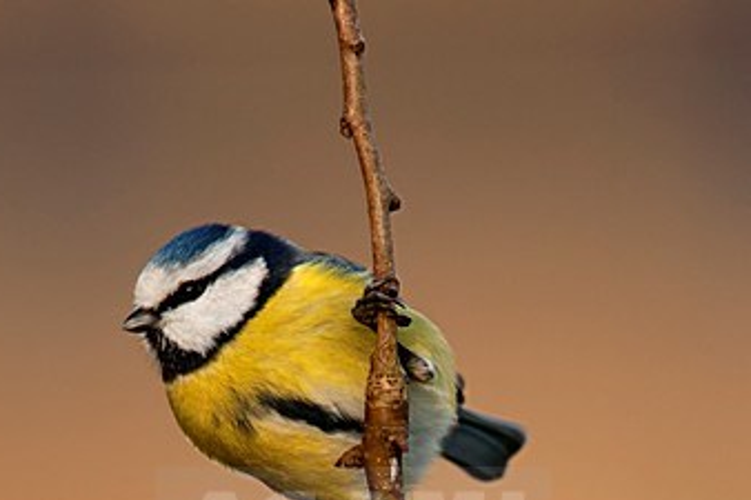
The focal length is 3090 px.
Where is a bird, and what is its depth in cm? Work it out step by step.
Pixel: (301, 370)
Opposite edges: (141, 272), (487, 481)
Apparent size = √((487 - 141)² + (481 - 272)²) = 404 px
True size ≈ 9.6 cm
Depth = focal length × true size / apparent size = 3090 × 9.6 / 404 = 73.4 cm
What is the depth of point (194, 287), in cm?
70.2
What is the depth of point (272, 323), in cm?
74.0
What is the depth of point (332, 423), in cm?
72.3
